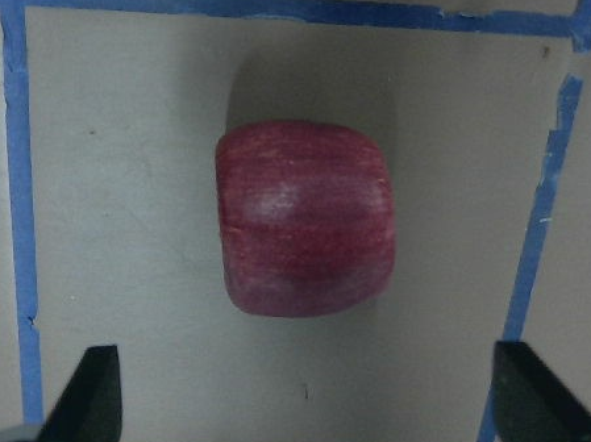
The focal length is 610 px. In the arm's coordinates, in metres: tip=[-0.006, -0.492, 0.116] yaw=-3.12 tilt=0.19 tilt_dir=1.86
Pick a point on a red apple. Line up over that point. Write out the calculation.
Red apple: pixel (302, 187)
Where the gripper would land: (284, 261)
Gap right in the picture ≈ 0.007 m
Gap up in the picture ≈ 0.023 m
Picture right, in the arm's axes = (cos(yaw), sin(yaw)) = (cos(-3.12), sin(-3.12)) = (-1.000, -0.022)
Picture up, in the arm's axes = (-sin(yaw), cos(yaw)) = (0.022, -1.000)
Move = gap right × picture right + gap up × picture up = 0.007 × (-1.000, -0.022) + 0.023 × (0.022, -1.000) = (-0.006, -0.023) m
Goal = tip + move = (-0.006, -0.492) + (-0.006, -0.023) = (-0.012, -0.515) m
Distance to move = √((-0.006)² + (-0.023)²) = 0.024 m
Lined up to begin with (within 0.02 m)? 0.024 ≥ 0.02, so no
